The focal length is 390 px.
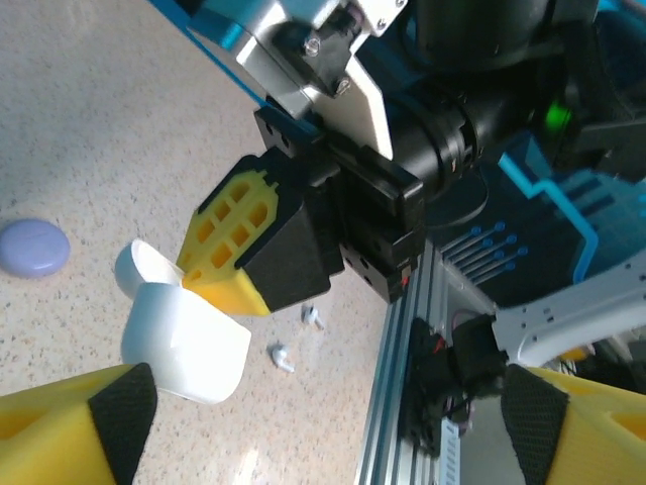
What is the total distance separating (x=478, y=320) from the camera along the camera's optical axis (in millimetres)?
484

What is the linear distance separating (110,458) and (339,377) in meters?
0.414

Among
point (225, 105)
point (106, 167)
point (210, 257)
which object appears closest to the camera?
point (210, 257)

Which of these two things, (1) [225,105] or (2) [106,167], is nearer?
(2) [106,167]

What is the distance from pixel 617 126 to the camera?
175 millimetres

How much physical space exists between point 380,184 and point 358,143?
0.027 m

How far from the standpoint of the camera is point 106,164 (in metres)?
0.405

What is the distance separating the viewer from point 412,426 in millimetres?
494

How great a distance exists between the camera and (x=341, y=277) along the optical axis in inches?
22.19

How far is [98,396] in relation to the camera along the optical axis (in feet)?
0.240

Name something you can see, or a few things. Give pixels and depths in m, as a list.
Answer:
- purple case [30,248]: 0.301 m

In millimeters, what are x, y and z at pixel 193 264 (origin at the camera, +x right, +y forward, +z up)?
(-56, 170, -10)

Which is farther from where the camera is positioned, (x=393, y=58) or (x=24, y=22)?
(x=393, y=58)

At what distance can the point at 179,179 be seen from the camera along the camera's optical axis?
0.458m

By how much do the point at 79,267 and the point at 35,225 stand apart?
1.88 inches

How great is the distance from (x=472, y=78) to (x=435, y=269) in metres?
0.595

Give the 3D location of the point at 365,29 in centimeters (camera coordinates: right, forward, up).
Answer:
(1.4, 12.8, 7.0)

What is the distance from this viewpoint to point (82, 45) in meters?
0.461
